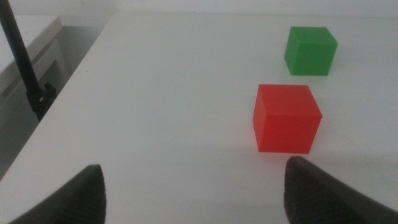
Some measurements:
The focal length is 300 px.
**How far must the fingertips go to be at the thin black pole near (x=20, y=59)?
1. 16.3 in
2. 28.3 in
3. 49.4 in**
1

